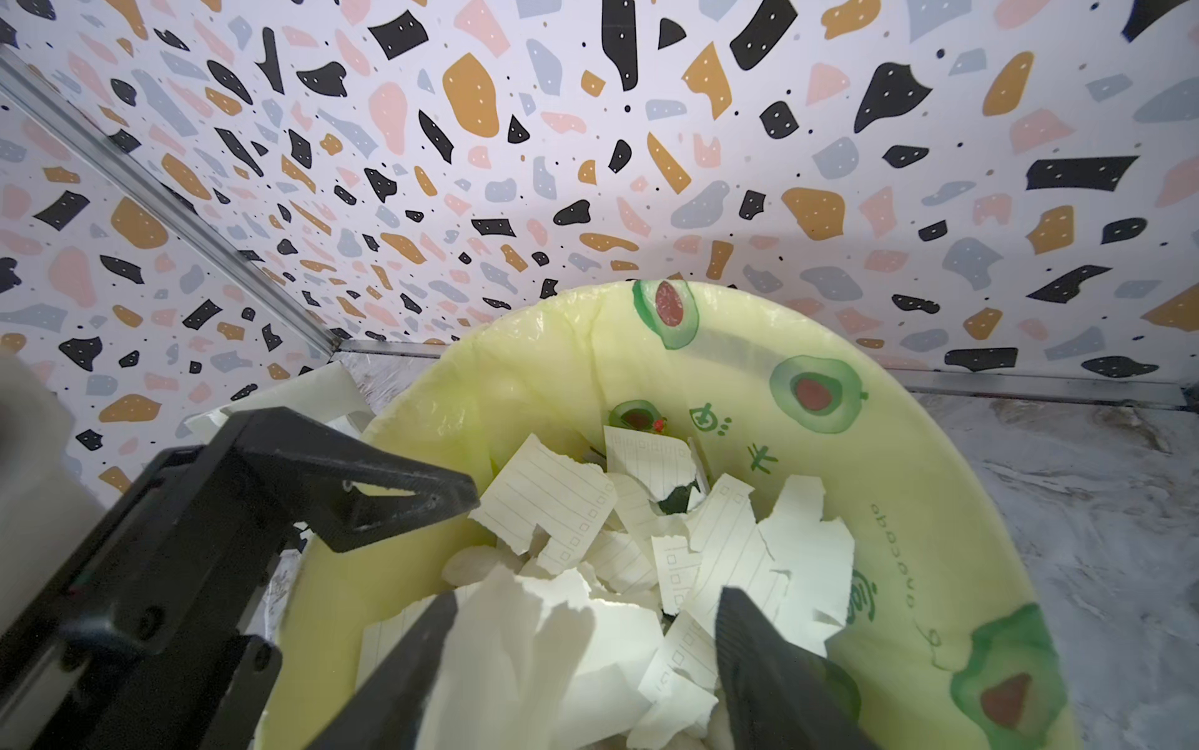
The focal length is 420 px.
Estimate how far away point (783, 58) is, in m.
0.29
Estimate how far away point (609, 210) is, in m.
0.43
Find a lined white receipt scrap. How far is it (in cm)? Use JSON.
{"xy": [556, 493], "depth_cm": 25.6}
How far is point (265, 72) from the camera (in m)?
0.42
